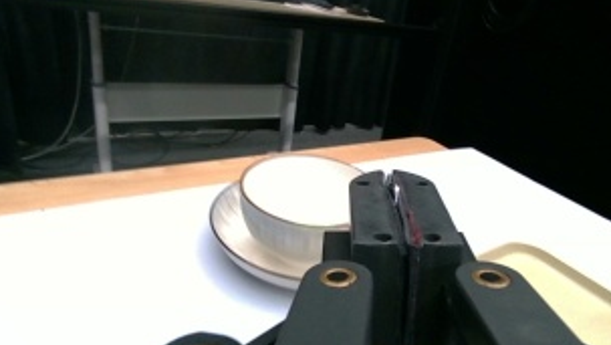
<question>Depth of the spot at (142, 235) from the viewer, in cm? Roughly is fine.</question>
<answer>Somewhere near 40 cm.</answer>
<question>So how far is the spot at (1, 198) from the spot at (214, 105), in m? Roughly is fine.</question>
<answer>About 1.43 m.</answer>
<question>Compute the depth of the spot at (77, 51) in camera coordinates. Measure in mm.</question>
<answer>That's 1739 mm.</answer>
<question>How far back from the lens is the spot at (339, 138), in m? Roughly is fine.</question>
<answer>The spot at (339, 138) sits about 2.57 m away.</answer>
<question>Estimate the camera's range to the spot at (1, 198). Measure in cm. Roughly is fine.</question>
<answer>Close to 46 cm.</answer>
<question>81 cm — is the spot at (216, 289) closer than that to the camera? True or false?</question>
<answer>True.</answer>
